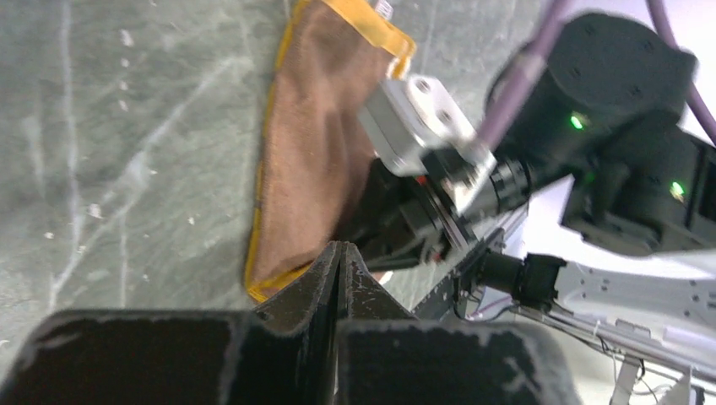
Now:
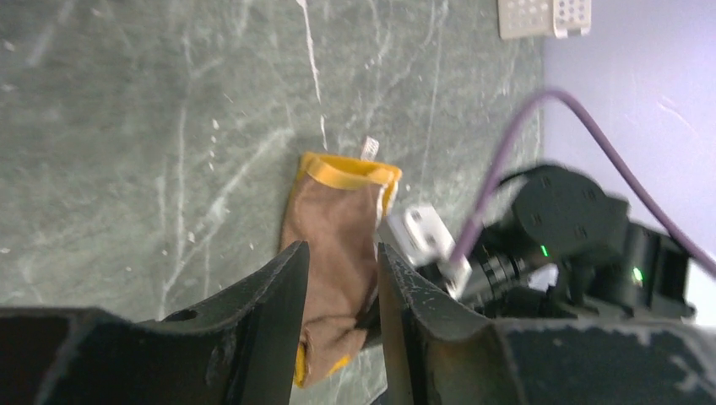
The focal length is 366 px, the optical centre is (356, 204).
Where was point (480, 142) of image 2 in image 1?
[473, 94]
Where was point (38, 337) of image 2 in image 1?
on the gripper
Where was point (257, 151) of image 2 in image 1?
[198, 87]
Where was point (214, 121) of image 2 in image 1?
[123, 32]
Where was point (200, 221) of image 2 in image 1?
[109, 187]
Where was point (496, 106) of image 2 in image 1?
[492, 53]
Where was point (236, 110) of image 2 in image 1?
[161, 19]
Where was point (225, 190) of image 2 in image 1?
[148, 141]
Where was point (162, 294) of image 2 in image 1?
[50, 294]
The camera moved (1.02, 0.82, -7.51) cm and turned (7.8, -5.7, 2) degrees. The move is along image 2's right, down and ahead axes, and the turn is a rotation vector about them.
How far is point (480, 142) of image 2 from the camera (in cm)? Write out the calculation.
In image 1: (473, 94)
Lens distortion: small
Corrected for the turn = (473, 94) rotated by (-7.8, 5.7, -2) degrees = (507, 139)
Parallax in x = 507 - 480 = 27 px
Pixels from centre = 507 - 356 = 151 px
Depth = (focal length * move right - pixels from centre * move ahead) / parallax = (366 * 1.02 - 151 * (-7.51)) / 27 = (373.32 - (-1134.01)) / 27 = 1507.33 / 27 = 55.8 cm
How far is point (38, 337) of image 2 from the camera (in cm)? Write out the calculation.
In image 1: it moves with the camera, so can't triangulate
Estimated depth: about 3.3 cm
